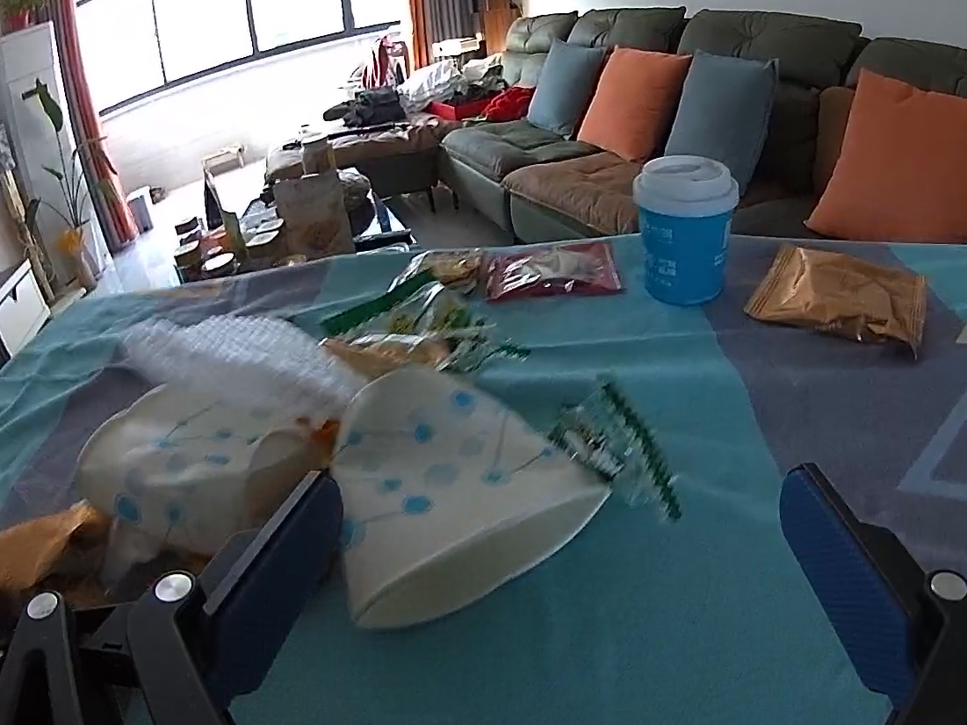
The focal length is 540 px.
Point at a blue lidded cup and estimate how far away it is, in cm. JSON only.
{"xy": [681, 232], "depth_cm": 28.5}
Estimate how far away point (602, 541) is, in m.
0.179
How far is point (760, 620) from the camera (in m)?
0.145
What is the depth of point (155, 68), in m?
3.458
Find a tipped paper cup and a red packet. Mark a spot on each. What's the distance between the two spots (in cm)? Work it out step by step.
Tipped paper cup: at (449, 490), depth: about 16.5 cm
Red packet: at (551, 273), depth: about 34.0 cm
Gap across the image: about 9.1 cm
Depth gap = 34.0 - 16.5 = 17.5 cm
Distance = sqrt(gap across the image^2 + depth gap^2) = sqrt(9.1^2 + 17.5^2) = 19.7 cm
